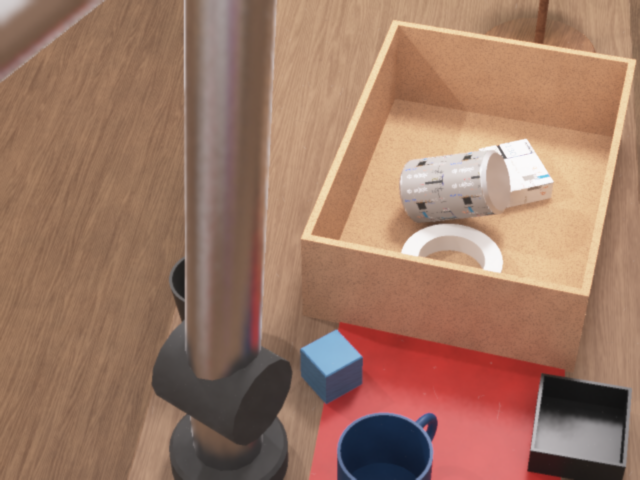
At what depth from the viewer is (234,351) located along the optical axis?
3.884 ft

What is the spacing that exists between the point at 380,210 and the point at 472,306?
9.54 inches

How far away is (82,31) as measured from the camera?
9.790 ft

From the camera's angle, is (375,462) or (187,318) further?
(375,462)

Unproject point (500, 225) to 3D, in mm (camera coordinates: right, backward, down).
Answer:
(212, -1579, -17)

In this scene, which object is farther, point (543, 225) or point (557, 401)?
point (543, 225)

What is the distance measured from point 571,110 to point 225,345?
689 mm

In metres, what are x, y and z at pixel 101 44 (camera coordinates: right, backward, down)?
(-0.480, -2.950, -0.430)

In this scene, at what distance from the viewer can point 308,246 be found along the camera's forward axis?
1405 millimetres

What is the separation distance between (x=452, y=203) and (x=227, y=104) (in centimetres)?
54.8

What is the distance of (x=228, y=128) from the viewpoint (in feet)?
3.376

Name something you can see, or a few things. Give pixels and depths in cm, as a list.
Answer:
- can (455, 186): 150.4 cm
- block (331, 366): 136.9 cm

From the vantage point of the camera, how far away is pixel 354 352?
138.2 centimetres

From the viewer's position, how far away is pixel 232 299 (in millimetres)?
1142

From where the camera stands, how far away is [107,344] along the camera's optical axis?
2.338 meters

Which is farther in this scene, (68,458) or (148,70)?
(148,70)

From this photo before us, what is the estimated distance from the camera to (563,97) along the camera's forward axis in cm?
166.9

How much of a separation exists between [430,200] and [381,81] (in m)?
0.187
